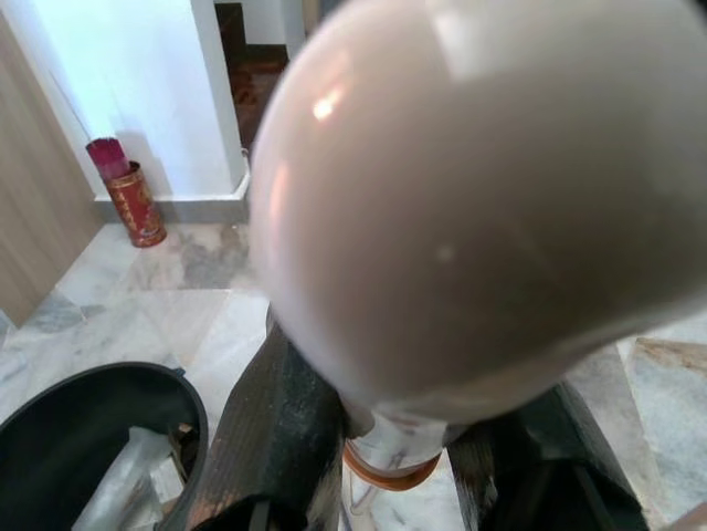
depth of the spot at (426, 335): 6.2 cm
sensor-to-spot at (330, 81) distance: 6.4 cm
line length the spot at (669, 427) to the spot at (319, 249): 107.7 cm
